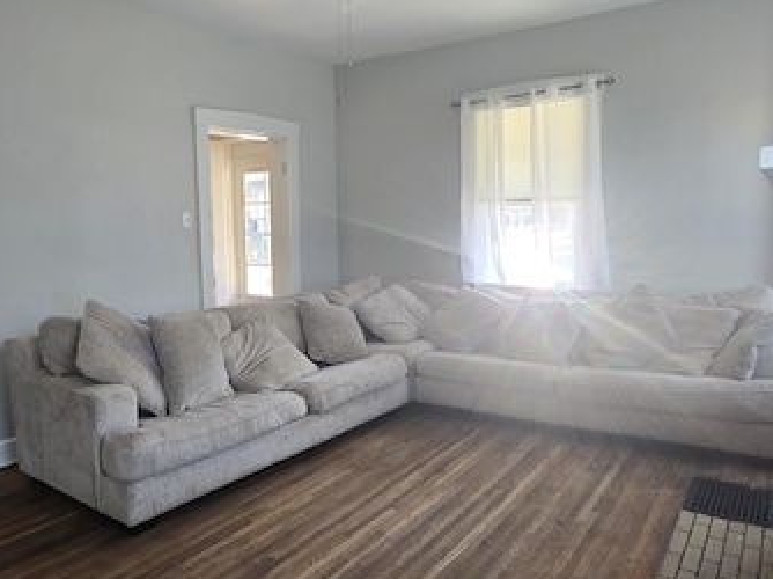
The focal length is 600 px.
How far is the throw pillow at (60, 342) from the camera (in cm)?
301.6
